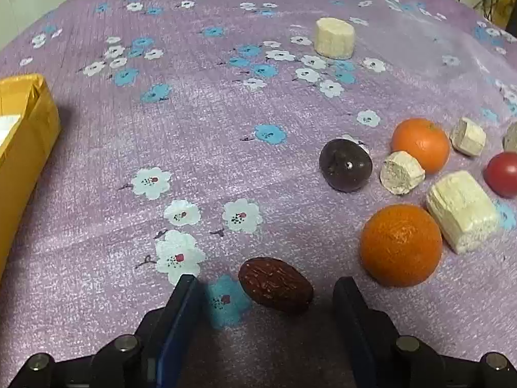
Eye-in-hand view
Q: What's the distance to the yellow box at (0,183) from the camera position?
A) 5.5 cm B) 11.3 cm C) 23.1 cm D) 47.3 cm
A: B
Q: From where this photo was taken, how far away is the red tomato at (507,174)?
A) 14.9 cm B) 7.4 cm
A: A
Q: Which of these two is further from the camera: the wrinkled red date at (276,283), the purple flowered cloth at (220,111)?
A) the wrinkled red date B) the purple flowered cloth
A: B
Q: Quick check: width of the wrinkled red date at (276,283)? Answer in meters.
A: 0.018 m
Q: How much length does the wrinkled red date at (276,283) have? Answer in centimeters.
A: 3.0 cm
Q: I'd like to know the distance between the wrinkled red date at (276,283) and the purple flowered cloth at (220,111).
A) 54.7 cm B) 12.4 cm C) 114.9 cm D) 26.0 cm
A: B
